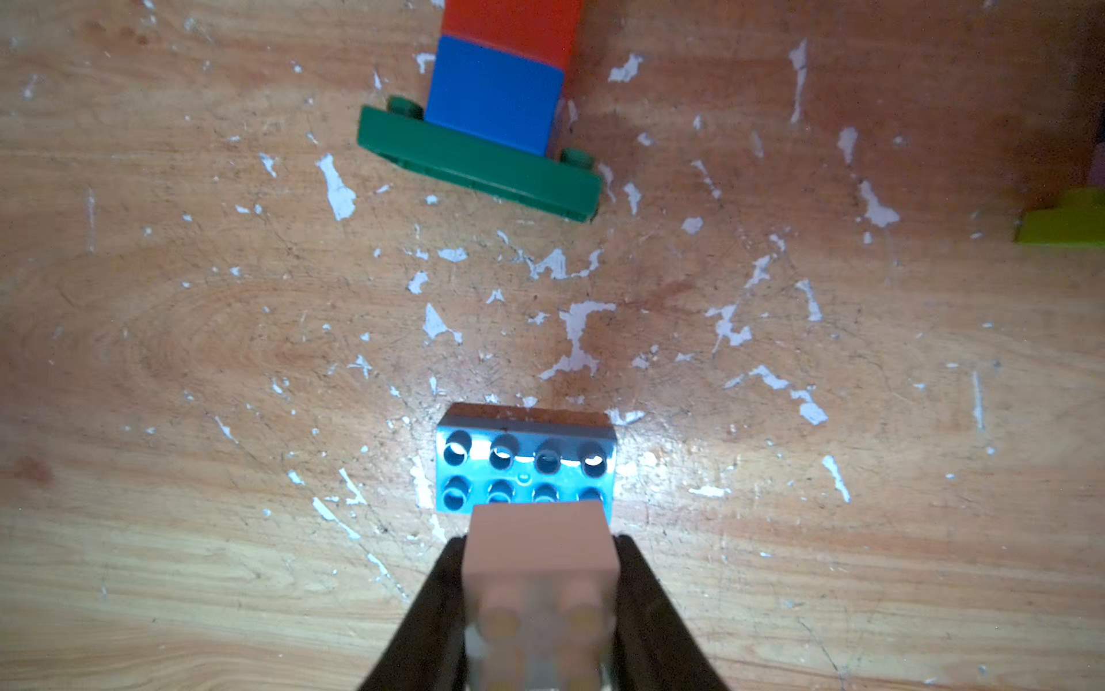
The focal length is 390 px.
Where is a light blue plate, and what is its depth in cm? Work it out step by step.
Location: (526, 464)
Edges: (436, 458), (617, 462)
Size in the image = √((617 - 436)² + (462 - 458)²) = 181 px
Real size ≈ 6.2 cm
Distance = focal length × real size / size in the image = 390 × 6.2 / 181 = 13.4 cm
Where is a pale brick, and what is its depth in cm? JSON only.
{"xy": [541, 557], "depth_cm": 7.5}
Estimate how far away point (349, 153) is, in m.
0.132
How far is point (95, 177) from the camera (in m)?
0.138
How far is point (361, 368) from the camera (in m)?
0.145
